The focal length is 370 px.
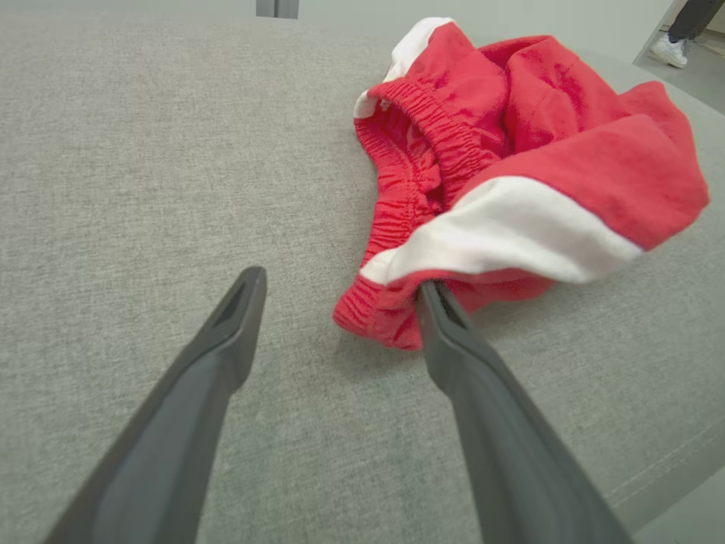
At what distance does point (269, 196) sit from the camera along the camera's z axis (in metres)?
0.178

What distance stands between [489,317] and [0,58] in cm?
33.4

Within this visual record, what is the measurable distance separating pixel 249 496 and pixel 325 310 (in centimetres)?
7.0

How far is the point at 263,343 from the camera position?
0.138 metres

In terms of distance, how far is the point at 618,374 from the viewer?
0.182 metres

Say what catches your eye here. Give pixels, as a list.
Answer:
- red shorts [525, 144]

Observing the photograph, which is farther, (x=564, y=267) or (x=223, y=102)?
(x=223, y=102)

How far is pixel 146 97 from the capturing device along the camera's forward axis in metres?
0.204

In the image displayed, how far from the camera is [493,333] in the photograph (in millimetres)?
170

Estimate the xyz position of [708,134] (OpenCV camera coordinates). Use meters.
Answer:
(0.362, -0.143, 0.396)

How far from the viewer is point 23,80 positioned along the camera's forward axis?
19.2 centimetres

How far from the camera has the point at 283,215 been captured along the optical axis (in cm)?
17.3

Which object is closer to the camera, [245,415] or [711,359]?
[245,415]

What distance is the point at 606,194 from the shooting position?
0.397 feet

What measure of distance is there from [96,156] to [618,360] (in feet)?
0.894

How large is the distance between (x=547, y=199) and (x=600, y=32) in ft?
3.659

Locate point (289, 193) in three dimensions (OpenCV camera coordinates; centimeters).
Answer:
(-3.7, -4.0, 18.2)
